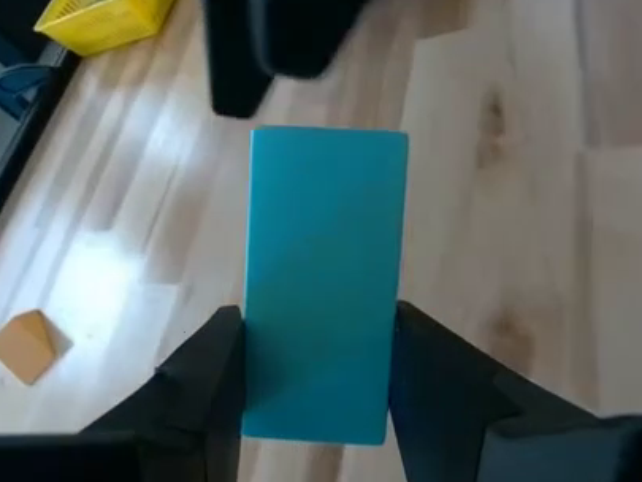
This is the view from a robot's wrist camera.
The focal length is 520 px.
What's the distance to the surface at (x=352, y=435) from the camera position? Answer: 97 millimetres
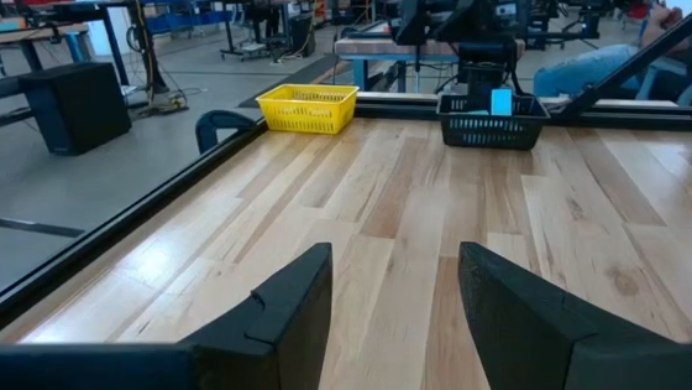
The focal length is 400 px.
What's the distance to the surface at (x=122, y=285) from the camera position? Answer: 350 millimetres
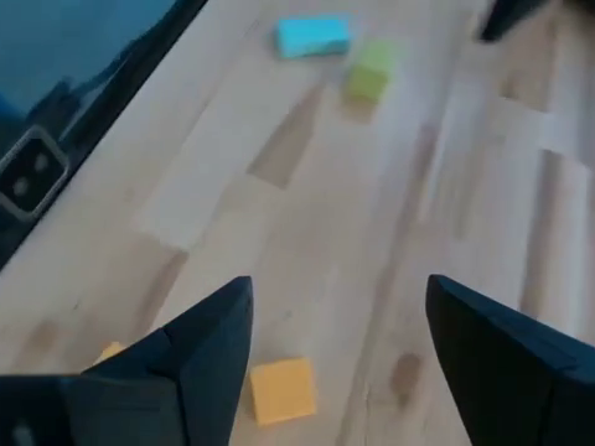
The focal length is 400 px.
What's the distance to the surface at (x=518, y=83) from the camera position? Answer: 363 millimetres
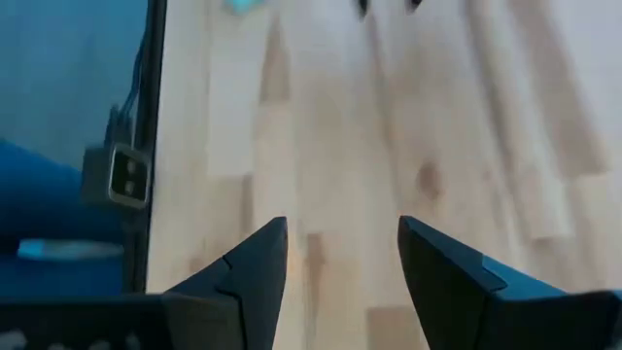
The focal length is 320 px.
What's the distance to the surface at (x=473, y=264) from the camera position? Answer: 69 millimetres
